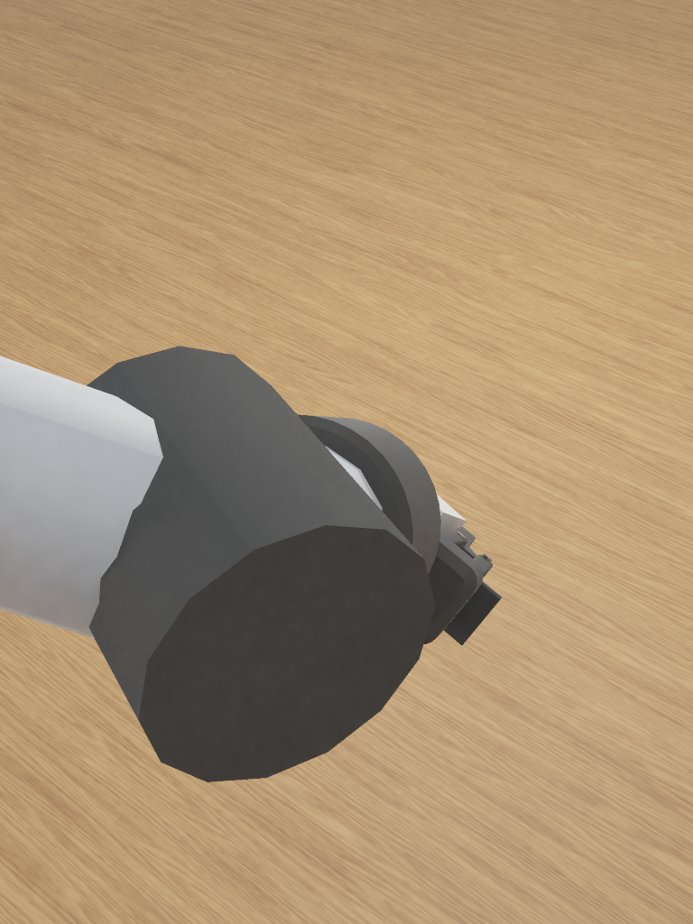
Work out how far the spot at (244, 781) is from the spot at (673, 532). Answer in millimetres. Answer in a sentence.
As the crow flies, the spot at (244, 781) to the spot at (673, 532) is 854 mm.
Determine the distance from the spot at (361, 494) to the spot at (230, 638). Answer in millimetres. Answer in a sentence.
As the crow flies, the spot at (361, 494) to the spot at (230, 638) is 50 mm.
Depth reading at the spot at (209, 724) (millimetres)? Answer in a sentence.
The range from the camera to the spot at (209, 724) is 297 mm.
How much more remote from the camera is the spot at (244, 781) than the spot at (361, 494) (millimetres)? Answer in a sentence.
The depth of the spot at (244, 781) exceeds that of the spot at (361, 494) by 1397 mm.
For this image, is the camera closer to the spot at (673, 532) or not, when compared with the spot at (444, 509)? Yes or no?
No
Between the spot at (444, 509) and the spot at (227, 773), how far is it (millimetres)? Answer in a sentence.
The actual distance between the spot at (227, 773) and the spot at (444, 509) is close to 297 mm.
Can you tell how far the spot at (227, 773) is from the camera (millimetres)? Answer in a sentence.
The scene depth at the spot at (227, 773) is 311 mm.
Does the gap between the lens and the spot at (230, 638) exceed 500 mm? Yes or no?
No
